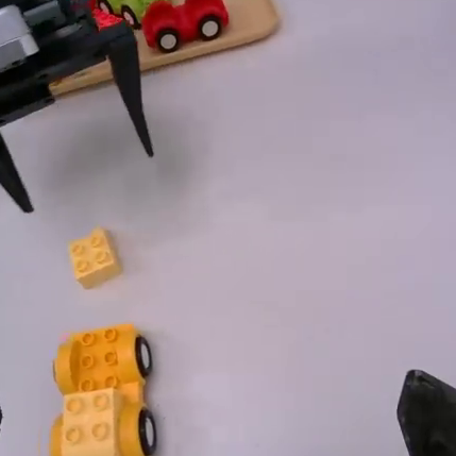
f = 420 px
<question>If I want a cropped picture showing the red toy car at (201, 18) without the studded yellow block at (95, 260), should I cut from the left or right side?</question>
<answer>Left</answer>
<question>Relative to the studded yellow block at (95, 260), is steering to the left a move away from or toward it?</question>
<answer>Toward</answer>
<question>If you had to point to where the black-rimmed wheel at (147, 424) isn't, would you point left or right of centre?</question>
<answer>Right</answer>
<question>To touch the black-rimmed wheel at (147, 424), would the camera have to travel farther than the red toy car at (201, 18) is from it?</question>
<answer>No</answer>
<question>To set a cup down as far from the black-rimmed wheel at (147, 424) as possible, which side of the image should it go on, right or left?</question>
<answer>Right</answer>
